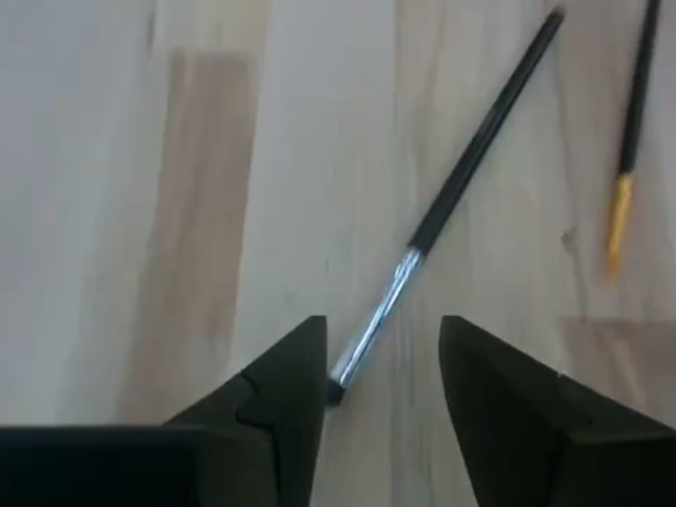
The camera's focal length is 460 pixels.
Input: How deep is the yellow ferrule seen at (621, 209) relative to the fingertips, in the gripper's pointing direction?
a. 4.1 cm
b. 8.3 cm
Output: a
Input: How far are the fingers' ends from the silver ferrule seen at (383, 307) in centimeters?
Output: 2.0 cm.
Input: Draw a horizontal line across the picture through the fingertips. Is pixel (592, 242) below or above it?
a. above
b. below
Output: a
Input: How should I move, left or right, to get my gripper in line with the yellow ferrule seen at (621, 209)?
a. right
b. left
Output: a
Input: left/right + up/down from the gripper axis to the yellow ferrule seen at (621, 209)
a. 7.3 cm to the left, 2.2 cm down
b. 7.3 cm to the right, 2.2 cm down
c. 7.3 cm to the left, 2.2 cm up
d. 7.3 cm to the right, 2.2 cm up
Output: d
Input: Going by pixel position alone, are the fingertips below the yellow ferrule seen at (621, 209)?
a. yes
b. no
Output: a
